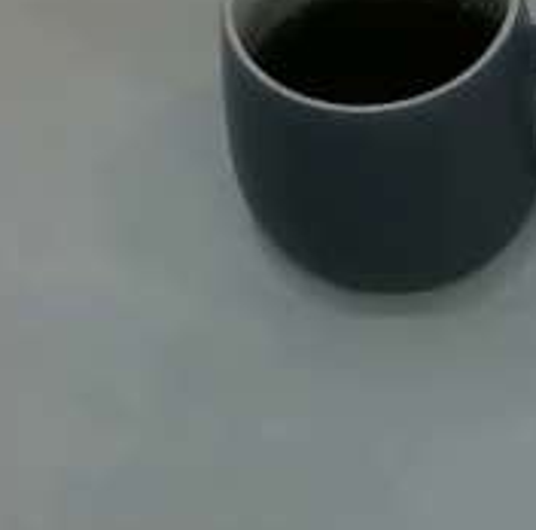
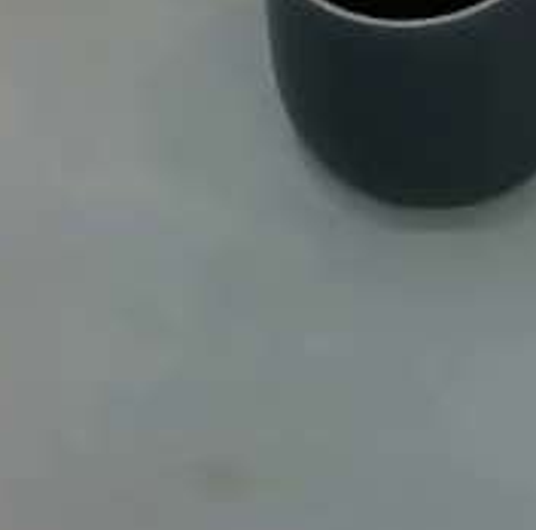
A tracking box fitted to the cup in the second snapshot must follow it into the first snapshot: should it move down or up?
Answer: down
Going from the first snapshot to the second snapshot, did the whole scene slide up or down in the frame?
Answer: up
